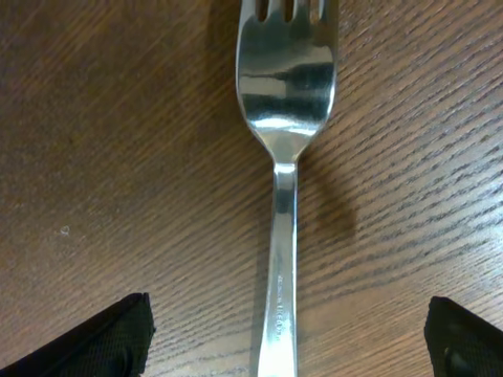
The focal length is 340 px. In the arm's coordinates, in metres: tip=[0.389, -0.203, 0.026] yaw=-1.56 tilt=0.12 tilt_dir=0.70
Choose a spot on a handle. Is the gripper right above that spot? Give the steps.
Handle: at (283, 242)
Spot straight below the gripper: (291, 261)
Offset right in the image ≈ -0.003 m
Offset up in the image ≈ 0.007 m
Image right, in the arm's axes = (cos(yaw), sin(yaw)) = (cos(-1.56), sin(-1.56)) = (0.011, -1.000)
Image up, in the arm's axes = (-sin(yaw), cos(yaw)) = (1.000, 0.011)
Move = offset right × image right + offset up × image up = -0.003 × (0.011, -1.000) + 0.007 × (1.000, 0.011) = (0.007, 0.003) m
Target = tip + move = (0.389, -0.203) + (0.007, 0.003) = (0.396, -0.200) m
Distance to move = √(0.007² + 0.003²) = 0.008 m
Lined up (within 0.02 m)? 0.008 < 0.02, so yes
